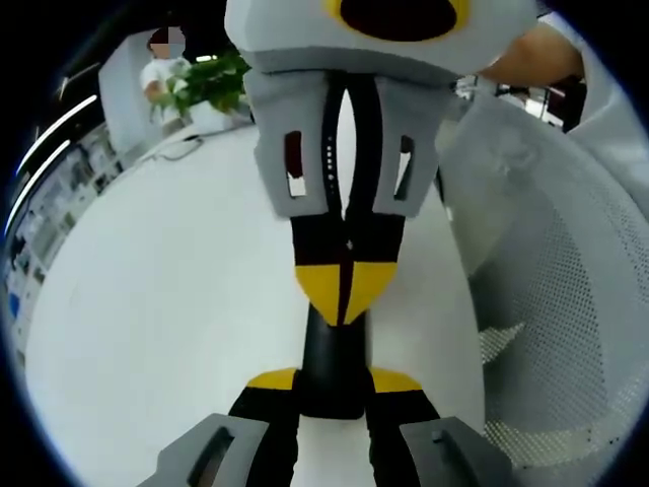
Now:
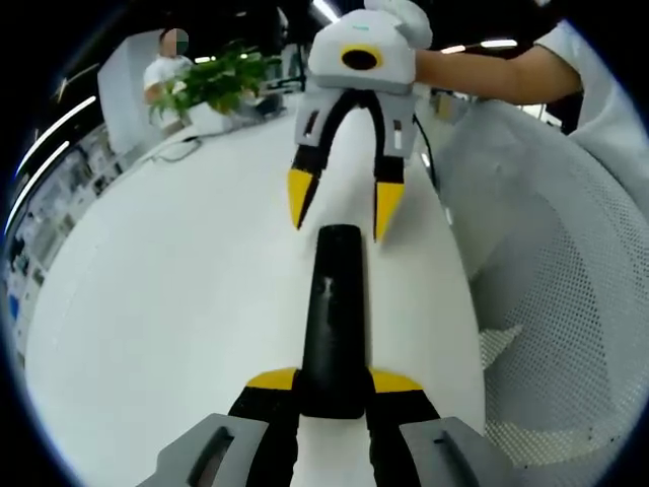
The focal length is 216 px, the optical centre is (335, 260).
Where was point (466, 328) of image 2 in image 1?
[467, 328]
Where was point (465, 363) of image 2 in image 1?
[466, 364]
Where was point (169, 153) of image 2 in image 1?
[170, 152]
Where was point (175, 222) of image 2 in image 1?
[176, 221]
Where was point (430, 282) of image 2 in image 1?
[430, 282]
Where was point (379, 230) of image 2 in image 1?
moved
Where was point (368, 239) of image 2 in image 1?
hidden
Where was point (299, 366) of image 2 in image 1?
[299, 367]
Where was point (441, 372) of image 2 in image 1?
[441, 373]
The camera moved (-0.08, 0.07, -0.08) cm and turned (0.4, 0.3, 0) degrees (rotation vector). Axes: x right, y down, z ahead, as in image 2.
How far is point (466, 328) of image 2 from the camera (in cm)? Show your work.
Same point in image 1: (467, 328)
Lens distortion: too large to triangulate
Estimated depth ≈ 13.8 cm
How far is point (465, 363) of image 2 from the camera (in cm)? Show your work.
Same point in image 1: (466, 364)
Lens distortion: too large to triangulate
Estimated depth ≈ 12.1 cm
